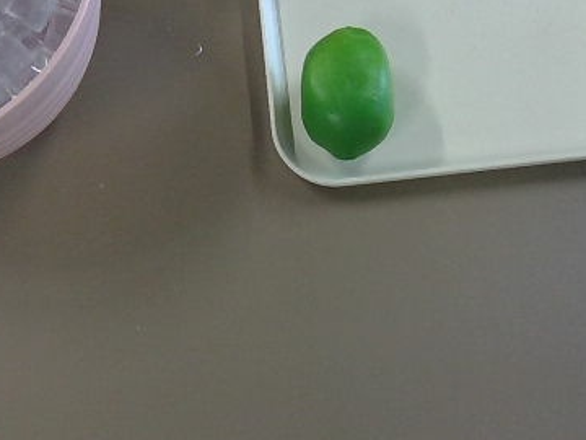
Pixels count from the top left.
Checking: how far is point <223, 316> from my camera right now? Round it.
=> 39 centimeters.
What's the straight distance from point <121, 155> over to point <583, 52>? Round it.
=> 27 centimeters.
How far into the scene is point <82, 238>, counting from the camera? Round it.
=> 41 centimeters.
